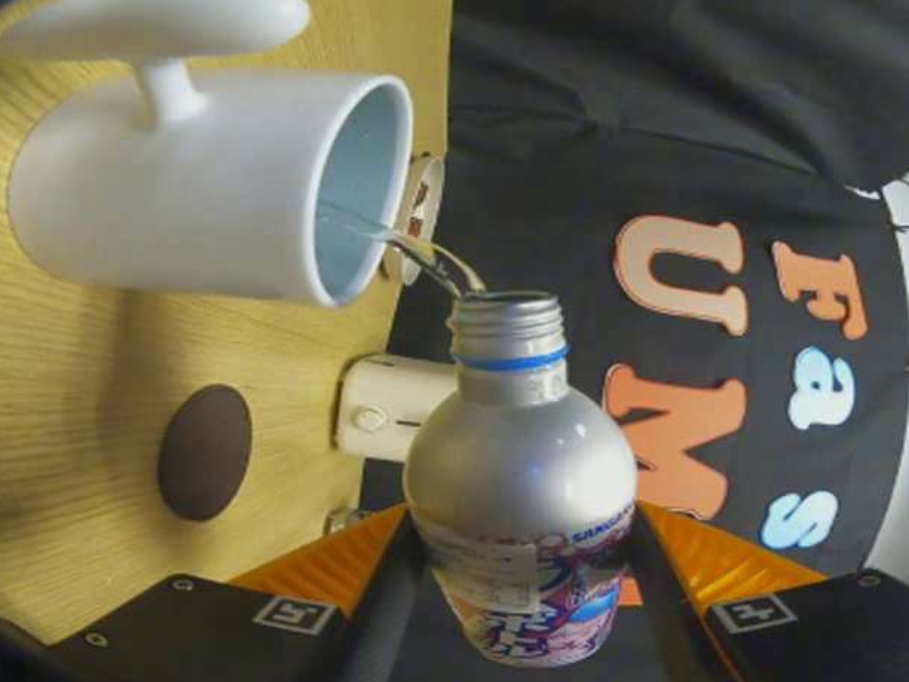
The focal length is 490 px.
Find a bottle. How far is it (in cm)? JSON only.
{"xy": [523, 471], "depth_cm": 10.8}
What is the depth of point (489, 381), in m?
0.113
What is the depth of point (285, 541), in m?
0.343
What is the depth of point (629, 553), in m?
0.128
